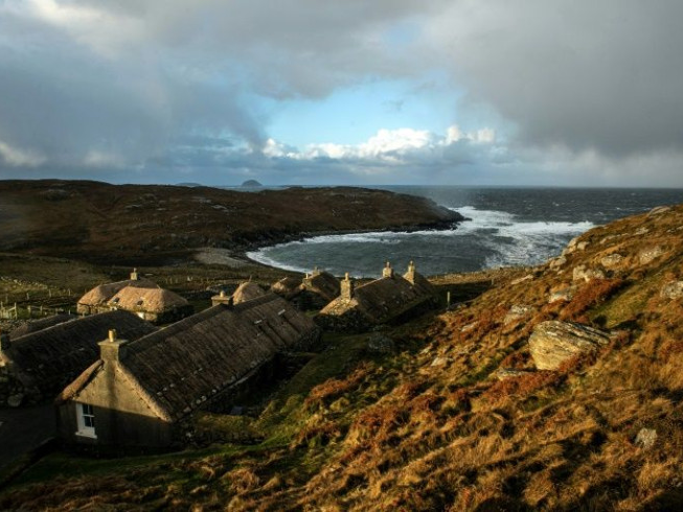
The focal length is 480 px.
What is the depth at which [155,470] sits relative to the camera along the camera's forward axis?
17.3m

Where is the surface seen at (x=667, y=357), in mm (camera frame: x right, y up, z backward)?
(10100, -3166, -15036)

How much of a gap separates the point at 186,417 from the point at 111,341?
4806 millimetres

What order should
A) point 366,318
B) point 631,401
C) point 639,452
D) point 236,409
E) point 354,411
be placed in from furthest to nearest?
point 366,318
point 236,409
point 354,411
point 631,401
point 639,452

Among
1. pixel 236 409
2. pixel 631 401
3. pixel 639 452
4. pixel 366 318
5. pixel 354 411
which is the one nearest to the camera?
pixel 639 452

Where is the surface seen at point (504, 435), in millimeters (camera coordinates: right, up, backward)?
(4758, -5244, -14082)

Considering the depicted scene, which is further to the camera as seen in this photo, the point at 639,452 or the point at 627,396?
the point at 627,396

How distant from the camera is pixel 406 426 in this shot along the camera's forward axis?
1698cm

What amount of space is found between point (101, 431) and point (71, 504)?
282 inches

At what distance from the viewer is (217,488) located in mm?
15151

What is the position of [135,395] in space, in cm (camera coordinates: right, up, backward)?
(-908, -616, -2092)

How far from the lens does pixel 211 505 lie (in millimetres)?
14036

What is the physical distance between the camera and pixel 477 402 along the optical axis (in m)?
17.3

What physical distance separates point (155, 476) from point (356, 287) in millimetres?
27884

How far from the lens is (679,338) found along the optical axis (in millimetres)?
15930

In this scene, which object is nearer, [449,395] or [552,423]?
[552,423]

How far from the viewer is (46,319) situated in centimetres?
3543

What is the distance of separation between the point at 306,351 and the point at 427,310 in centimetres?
1875

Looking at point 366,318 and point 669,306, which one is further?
point 366,318

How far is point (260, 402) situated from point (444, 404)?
37.2 ft

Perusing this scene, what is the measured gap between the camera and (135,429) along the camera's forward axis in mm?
21031

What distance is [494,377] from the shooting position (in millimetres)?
19320

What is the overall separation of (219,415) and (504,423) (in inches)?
502
